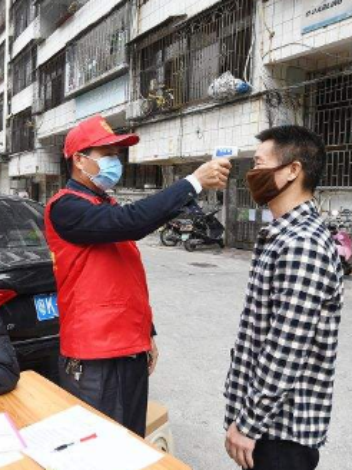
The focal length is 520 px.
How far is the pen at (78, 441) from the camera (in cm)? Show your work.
Edge pixels: (53, 450), (97, 434)
Physical size across the view ≈ 14.4 cm
Size in pixels = √((97 - 53)² + (450 - 434)²) = 47 px
Depth = focal length × physical size / size in pixels = 520 × 14.4 / 47 = 159.3 cm
